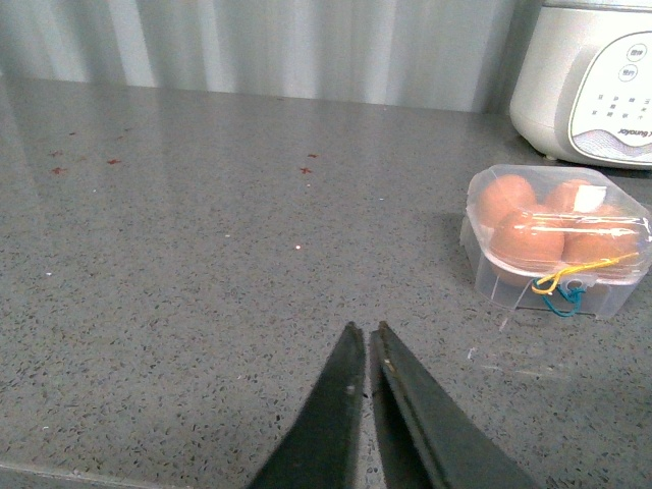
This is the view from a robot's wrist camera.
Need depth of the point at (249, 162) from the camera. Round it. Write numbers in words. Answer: forty-six centimetres
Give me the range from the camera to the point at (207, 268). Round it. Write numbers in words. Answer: twenty-nine centimetres
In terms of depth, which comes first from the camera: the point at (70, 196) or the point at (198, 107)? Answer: the point at (70, 196)
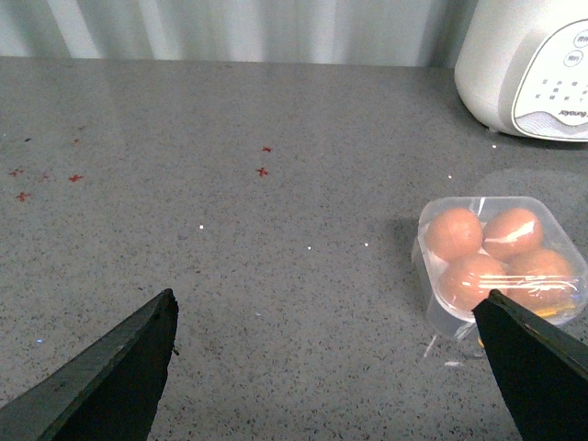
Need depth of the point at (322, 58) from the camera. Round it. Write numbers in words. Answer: sixty-seven centimetres
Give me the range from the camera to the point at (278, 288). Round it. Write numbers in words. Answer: thirty centimetres
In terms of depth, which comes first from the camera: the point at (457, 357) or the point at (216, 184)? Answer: the point at (457, 357)
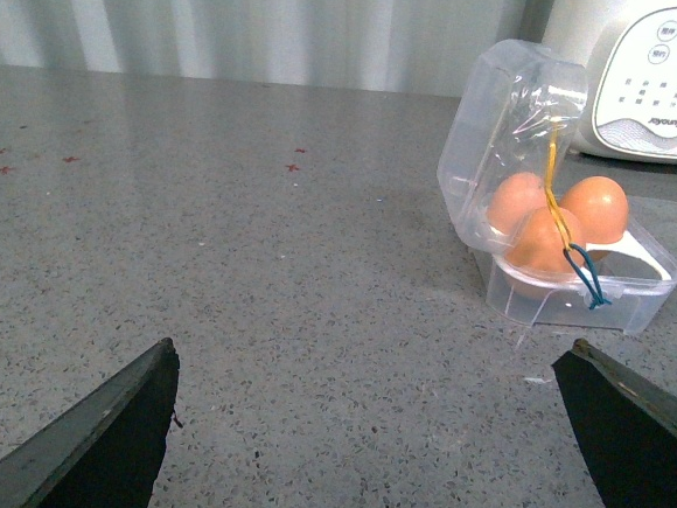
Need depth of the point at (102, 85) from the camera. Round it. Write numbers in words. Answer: sixty-seven centimetres
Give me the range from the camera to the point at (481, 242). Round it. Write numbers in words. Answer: twenty-seven centimetres
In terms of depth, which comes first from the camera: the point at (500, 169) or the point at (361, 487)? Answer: the point at (361, 487)
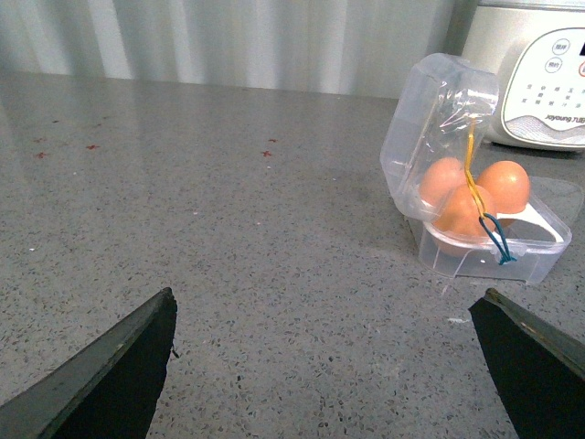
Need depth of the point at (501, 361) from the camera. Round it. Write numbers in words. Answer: nine centimetres
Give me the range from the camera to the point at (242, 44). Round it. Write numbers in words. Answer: seventy-one centimetres
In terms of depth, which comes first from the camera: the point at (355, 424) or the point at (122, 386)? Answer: the point at (122, 386)
